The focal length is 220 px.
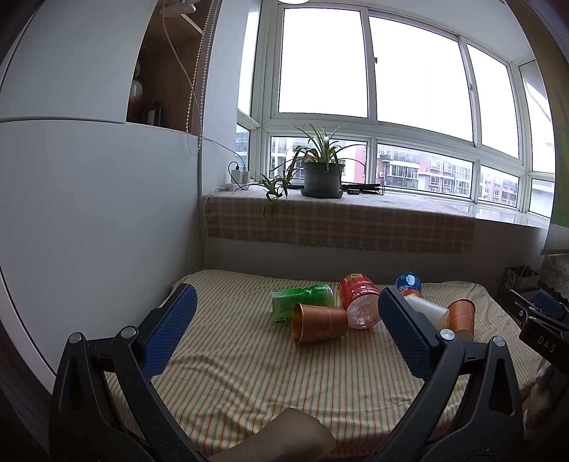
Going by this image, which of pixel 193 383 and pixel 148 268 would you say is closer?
pixel 193 383

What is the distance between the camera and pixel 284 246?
2.134 ft

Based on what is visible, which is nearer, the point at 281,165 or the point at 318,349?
the point at 318,349

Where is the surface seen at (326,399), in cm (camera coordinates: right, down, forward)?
(5.4, 23.0, 21.9)

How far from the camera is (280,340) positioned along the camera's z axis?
33.6 centimetres

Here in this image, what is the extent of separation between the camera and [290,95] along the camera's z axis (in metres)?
1.225

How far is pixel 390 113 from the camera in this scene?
3.865ft

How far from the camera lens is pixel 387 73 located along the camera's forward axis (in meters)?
1.096

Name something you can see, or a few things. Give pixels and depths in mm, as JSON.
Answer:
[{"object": "red-labelled bottle", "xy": [357, 298], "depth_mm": 346}, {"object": "potted plant", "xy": [320, 174], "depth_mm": 687}, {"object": "green bottle", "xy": [302, 296], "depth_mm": 385}, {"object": "copper cup", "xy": [318, 322], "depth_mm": 315}]

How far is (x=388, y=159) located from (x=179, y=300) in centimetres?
143.9

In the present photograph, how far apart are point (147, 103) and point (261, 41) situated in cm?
102.6

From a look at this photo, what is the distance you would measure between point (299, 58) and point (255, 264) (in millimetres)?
1327

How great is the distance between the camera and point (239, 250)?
26.55 inches

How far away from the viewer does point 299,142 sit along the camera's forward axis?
1.307m

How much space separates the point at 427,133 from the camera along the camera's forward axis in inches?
45.02

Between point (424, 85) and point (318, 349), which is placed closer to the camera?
point (318, 349)

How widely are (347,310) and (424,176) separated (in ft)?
4.292

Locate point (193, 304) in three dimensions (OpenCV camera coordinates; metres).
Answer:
(-0.047, 0.041, 0.100)
